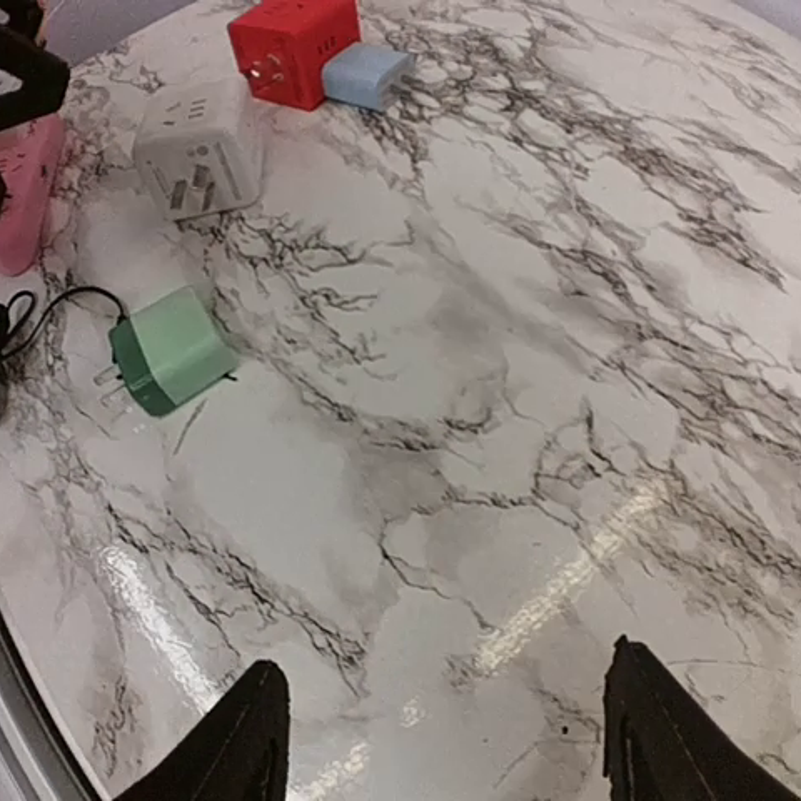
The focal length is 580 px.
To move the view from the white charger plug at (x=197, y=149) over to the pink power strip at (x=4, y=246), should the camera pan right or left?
left
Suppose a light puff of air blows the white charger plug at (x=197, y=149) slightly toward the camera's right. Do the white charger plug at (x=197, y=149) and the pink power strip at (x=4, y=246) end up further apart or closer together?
further apart
